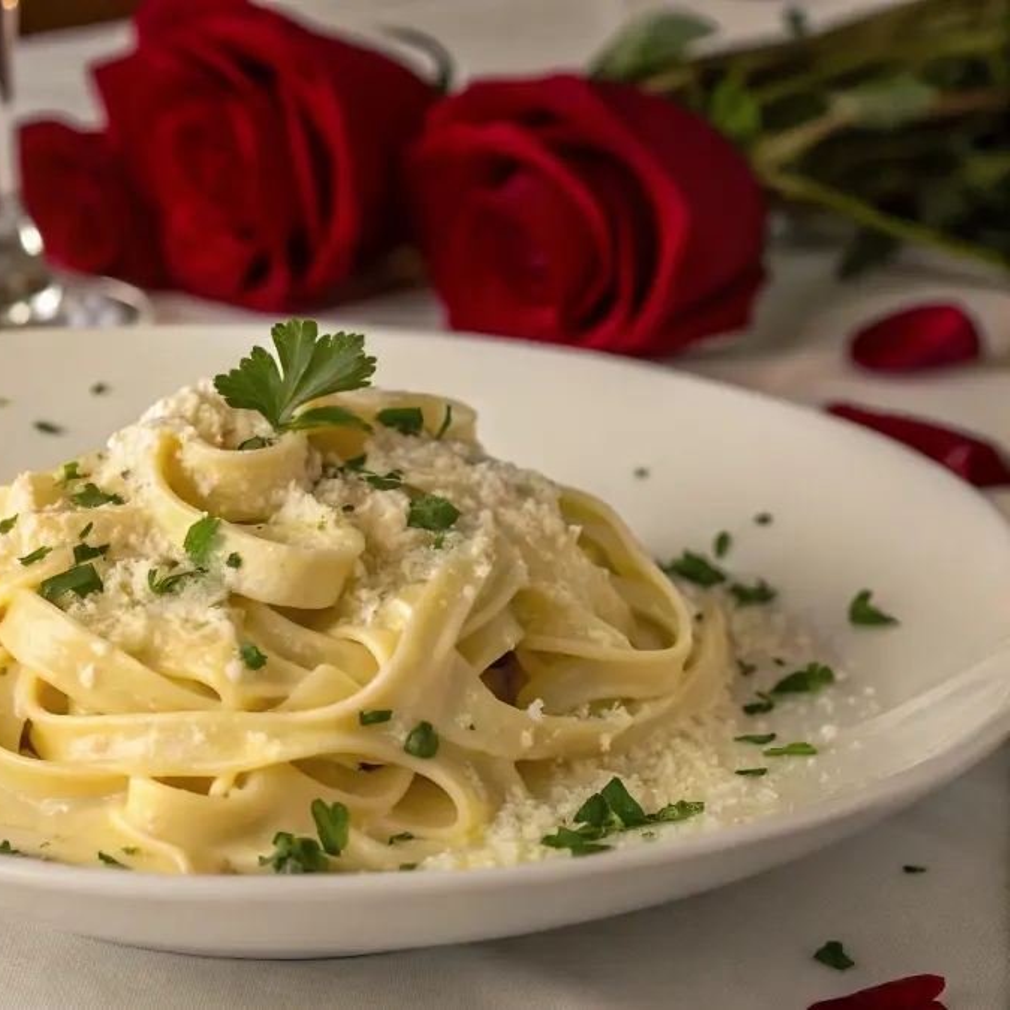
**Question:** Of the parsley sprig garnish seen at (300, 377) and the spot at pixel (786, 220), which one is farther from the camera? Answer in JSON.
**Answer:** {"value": "spot at pixel (786, 220)"}

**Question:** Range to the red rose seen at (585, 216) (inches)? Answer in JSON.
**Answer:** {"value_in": 29.1}

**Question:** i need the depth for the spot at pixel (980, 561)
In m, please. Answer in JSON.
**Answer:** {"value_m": 0.568}

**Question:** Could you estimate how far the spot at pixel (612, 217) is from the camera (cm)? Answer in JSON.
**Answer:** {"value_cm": 74.0}

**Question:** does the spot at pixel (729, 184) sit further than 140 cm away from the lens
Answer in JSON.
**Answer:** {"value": false}

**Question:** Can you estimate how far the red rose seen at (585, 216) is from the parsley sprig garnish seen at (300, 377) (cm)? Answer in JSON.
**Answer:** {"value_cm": 21.7}

